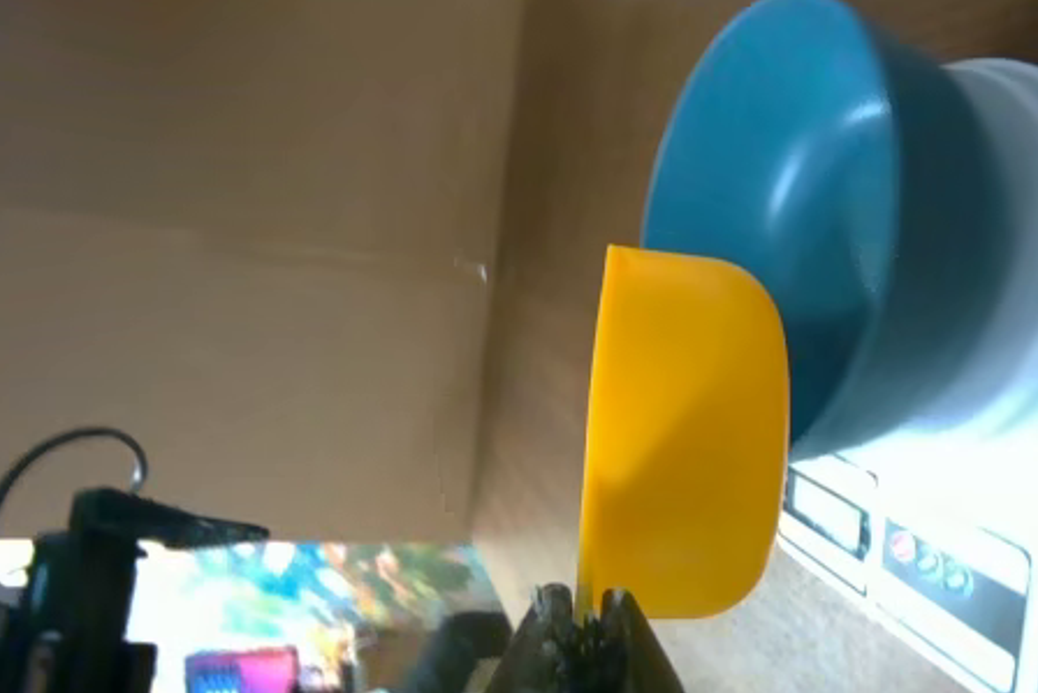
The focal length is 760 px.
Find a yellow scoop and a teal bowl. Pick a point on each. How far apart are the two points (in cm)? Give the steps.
Yellow scoop: at (686, 404), depth: about 10.3 cm
Teal bowl: at (825, 186), depth: about 32.1 cm
Gap in the image plane: about 11.5 cm
Depth gap = 32.1 - 10.3 = 21.8 cm
Straight-line distance = sqrt(gap in the image plane^2 + depth gap^2) = sqrt(11.5^2 + 21.8^2) = 24.6 cm
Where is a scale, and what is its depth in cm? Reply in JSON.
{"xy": [934, 520], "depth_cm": 28.1}
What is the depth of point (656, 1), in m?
0.596
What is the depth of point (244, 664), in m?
2.364
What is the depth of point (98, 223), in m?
0.886
